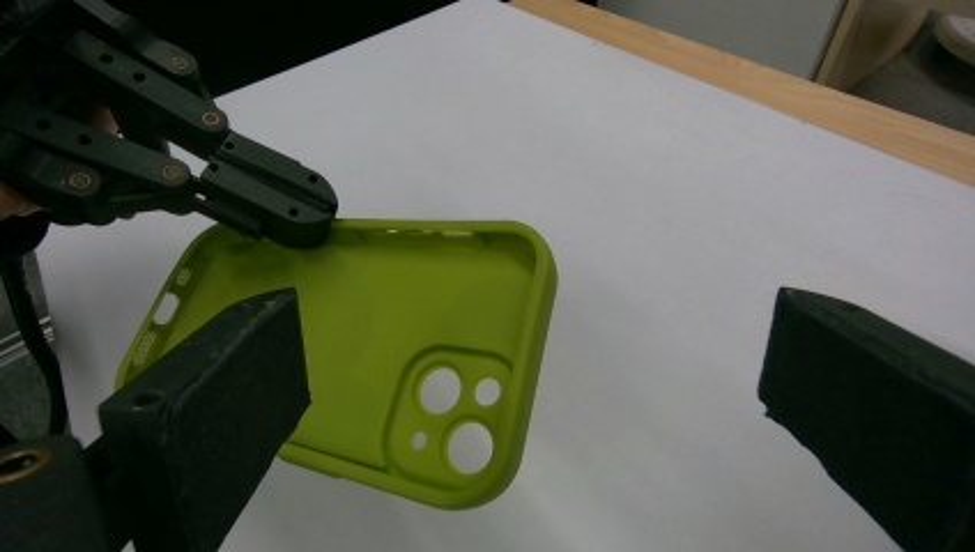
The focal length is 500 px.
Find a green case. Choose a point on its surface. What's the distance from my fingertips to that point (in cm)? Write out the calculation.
Where the fingertips would meet: pixel (526, 304), depth ≈ 11.2 cm
Green case: pixel (428, 293), depth ≈ 14.9 cm
Ahead = object depth − fingertip depth = 14.9 − 11.2 = 3.7 cm
Right of the fingertips ≈ -2.6 cm
Down from the fingertips ≈ -0.1 cm
Total distance = √(ahead² + right² + down²) = √(3.7² + (-2.6)² + (-0.1)²) = 4.5 cm
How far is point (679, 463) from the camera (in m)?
0.22
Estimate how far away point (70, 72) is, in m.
0.16
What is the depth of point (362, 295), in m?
0.16
